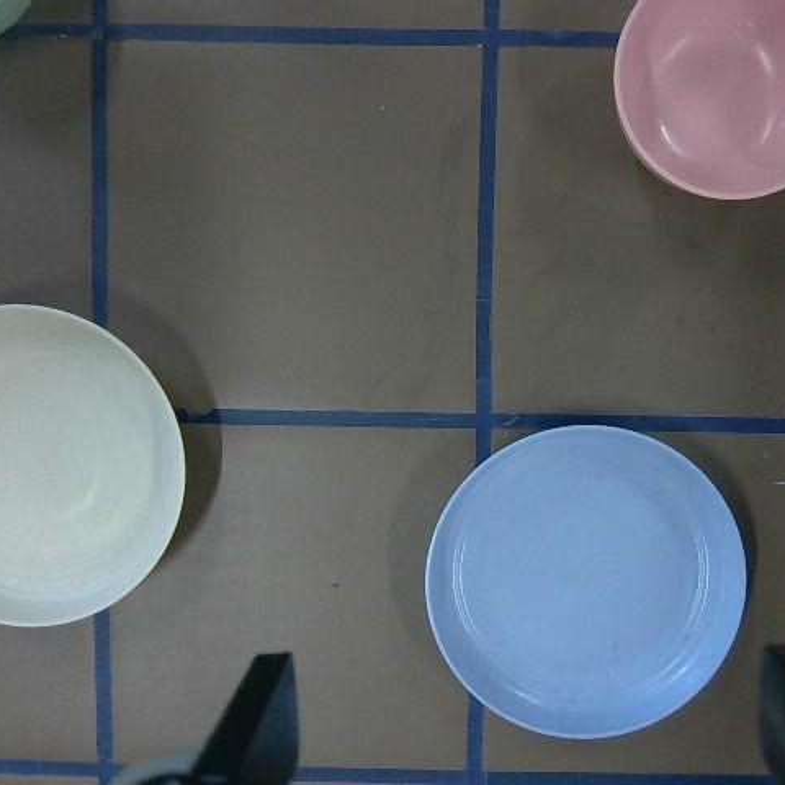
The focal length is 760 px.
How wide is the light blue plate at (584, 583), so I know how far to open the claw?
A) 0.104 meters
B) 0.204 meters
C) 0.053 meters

B) 0.204 meters

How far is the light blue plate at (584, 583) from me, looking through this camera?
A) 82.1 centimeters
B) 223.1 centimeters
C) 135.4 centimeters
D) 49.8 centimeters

D) 49.8 centimeters

